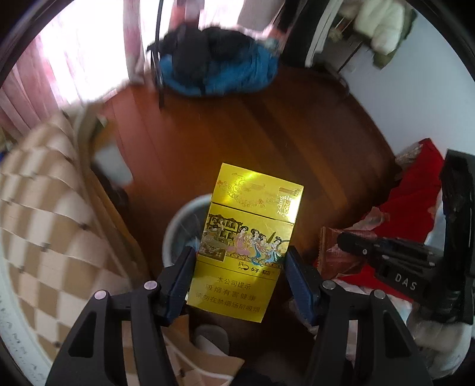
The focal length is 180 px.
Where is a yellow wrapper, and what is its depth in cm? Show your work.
Location: (243, 248)
Opposite edges: (203, 233), (284, 255)
Size in the image = sqrt((284 - 203)^2 + (255 - 233)^2) = 84 px
True size ≈ 5.1 cm
Depth = focal length * true size / size in the image = 180 * 5.1 / 84 = 10.9 cm
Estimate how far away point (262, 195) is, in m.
0.107
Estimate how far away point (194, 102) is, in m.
0.814
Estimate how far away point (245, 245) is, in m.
0.106
